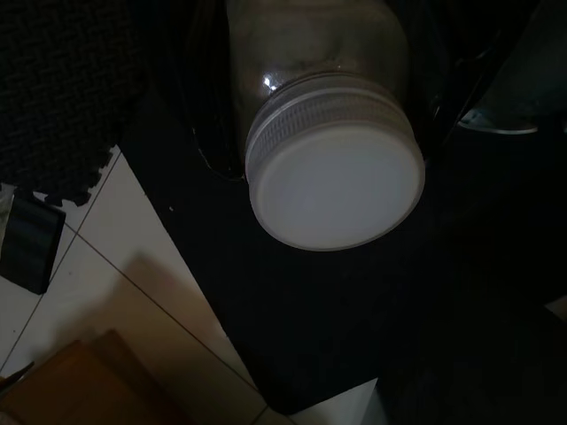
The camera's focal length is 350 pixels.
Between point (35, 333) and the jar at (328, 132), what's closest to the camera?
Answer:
Pretty sure it's the jar at (328, 132).
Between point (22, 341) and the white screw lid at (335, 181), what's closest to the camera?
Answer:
Pretty sure it's the white screw lid at (335, 181).
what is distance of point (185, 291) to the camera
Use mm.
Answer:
706 mm.
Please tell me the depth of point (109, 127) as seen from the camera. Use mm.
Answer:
Roughly 679 mm from the viewpoint.
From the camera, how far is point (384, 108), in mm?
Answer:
It's about 62 mm away.
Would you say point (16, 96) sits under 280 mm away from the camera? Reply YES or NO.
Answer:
NO
